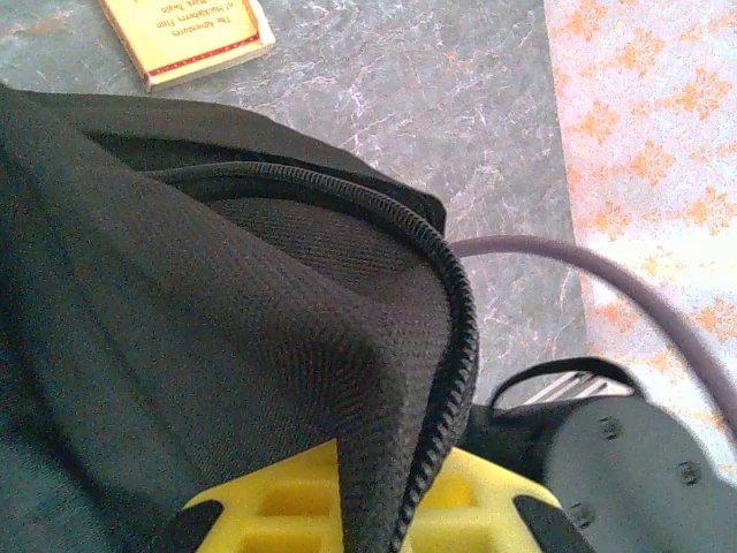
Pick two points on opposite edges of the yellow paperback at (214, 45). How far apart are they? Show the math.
Actual span ≈ 10.9 cm
Edge pixels: (123, 45), (273, 45)
Span in the image = 273 - 123 = 150 px
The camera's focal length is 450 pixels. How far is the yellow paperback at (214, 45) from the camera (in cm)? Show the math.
Depth = focal length × actual span / span in the image = 450 × 10.9 / 150 = 32.7 cm
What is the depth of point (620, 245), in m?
0.655
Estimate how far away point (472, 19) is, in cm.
53.5
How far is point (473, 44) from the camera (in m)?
0.536
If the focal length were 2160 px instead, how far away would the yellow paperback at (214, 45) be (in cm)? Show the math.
Depth = focal length × actual span / span in the image = 2160 × 10.9 / 150 = 157.0 cm
